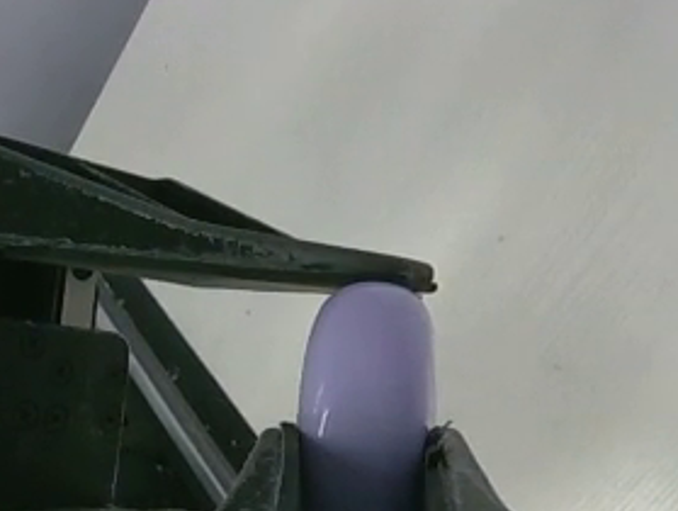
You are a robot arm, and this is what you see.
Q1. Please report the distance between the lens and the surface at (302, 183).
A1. approx. 541 millimetres

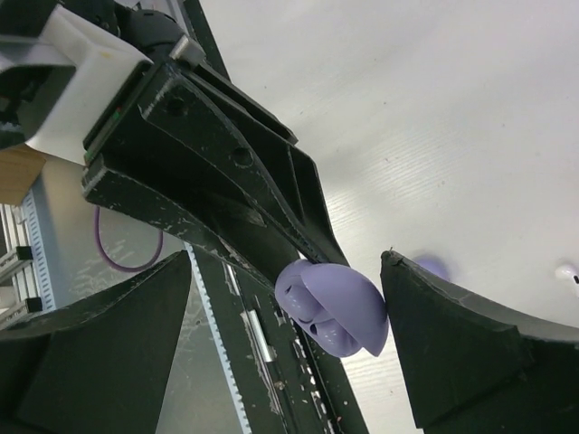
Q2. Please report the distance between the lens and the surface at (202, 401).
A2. approx. 502 millimetres

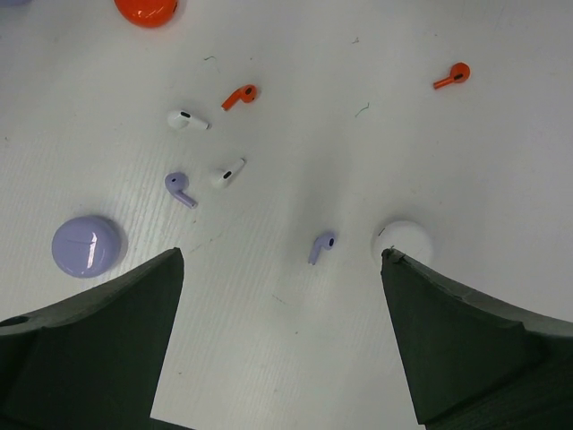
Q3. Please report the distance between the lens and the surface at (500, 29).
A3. approx. 305 millimetres

